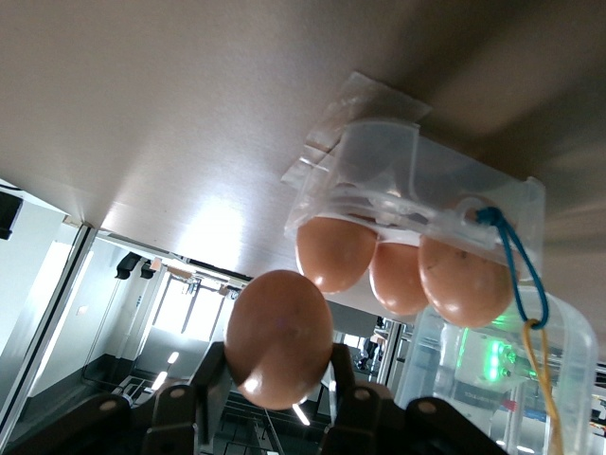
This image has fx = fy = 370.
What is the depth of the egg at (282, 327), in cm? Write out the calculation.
Actual span ≈ 5.4 cm
Opposite edges: (257, 405), (300, 274)
Span in pixels = sqrt((300 - 257)^2 + (405 - 274)^2) = 138 px
Distance = focal length * actual span / span in pixels = 370 * 5.4 / 138 = 14.5 cm
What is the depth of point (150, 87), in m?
0.17
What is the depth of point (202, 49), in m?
0.13
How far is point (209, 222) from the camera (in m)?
0.47
